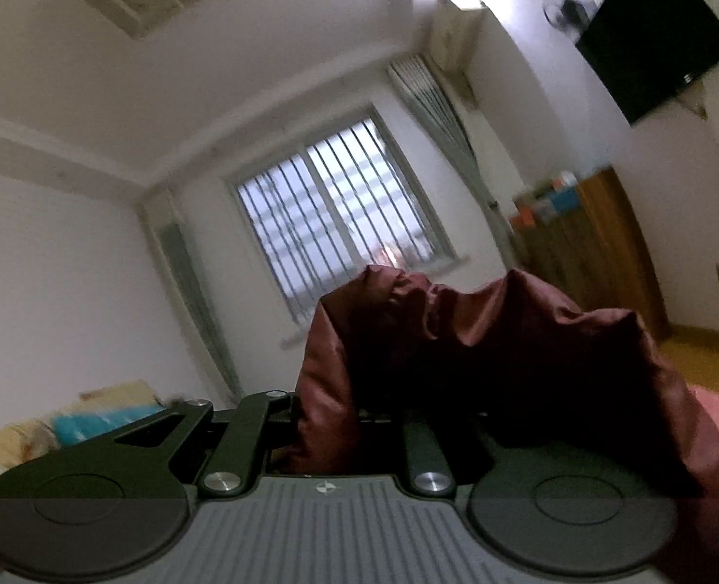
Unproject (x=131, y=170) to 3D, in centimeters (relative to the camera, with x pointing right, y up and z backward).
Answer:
(-178.9, 97.9, -233.7)

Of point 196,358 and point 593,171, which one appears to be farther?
point 196,358

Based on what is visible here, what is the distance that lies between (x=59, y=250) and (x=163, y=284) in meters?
1.036

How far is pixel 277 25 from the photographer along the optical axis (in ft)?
5.642

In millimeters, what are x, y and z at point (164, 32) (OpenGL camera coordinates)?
(-1021, 1410, -1354)

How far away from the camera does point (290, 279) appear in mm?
2833

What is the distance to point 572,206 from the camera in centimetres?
150.4

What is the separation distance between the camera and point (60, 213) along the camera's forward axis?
173.1cm

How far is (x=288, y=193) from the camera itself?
2.833m

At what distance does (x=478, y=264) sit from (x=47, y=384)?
9.124ft

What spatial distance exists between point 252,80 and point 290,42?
0.397m

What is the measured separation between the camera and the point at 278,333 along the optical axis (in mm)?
2665

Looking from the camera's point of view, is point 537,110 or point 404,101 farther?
point 404,101

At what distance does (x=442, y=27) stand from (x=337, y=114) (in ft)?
3.587

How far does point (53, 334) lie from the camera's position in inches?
54.98

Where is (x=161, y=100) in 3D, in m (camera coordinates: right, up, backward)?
(-1.274, 1.267, -1.862)

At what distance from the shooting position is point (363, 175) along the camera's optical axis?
2772mm

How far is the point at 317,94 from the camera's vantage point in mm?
2471

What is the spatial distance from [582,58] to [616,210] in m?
0.736

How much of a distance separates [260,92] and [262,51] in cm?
44.9

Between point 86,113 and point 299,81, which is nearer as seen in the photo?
point 86,113
